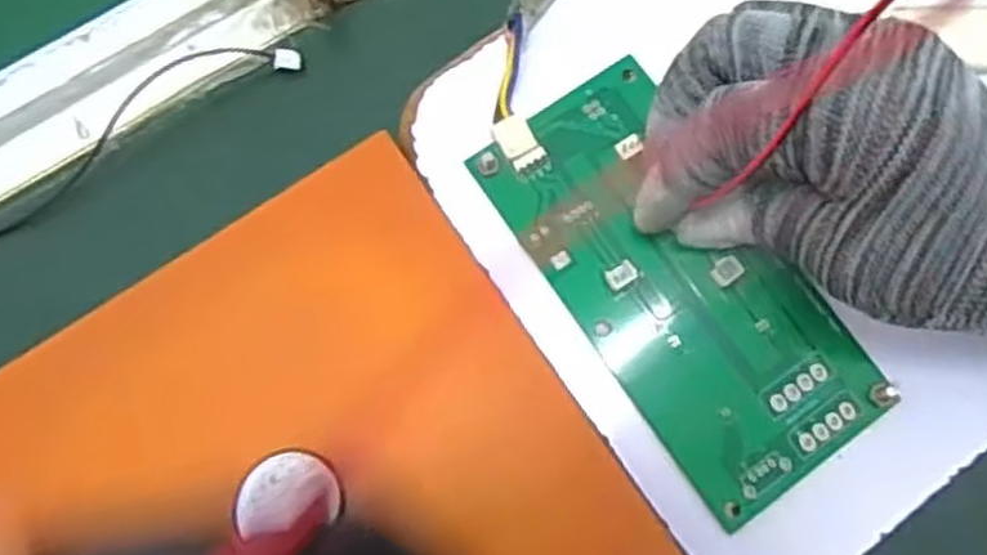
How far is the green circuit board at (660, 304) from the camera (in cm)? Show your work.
Endpoints: (536, 113), (817, 467)
True span: about 13.6 cm
Span in pixels = sqrt((817 - 536)^2 + (467 - 113)^2) = 452 px
Focal length: about 960 px
Depth = focal length * true span / span in pixels = 960 * 13.6 / 452 = 28.9 cm
